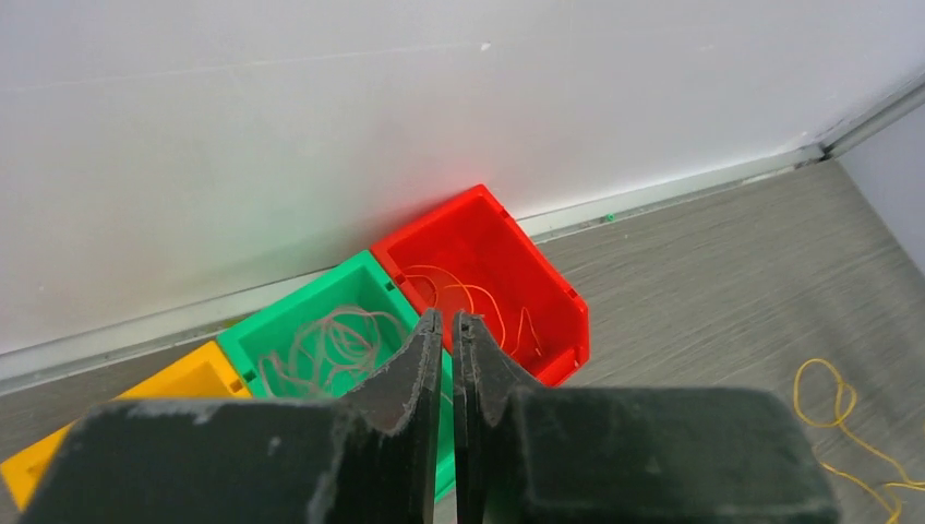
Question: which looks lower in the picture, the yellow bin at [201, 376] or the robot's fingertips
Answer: The yellow bin at [201, 376]

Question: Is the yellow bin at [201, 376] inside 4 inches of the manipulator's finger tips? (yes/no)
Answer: No

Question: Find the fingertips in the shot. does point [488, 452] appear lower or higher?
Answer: Lower

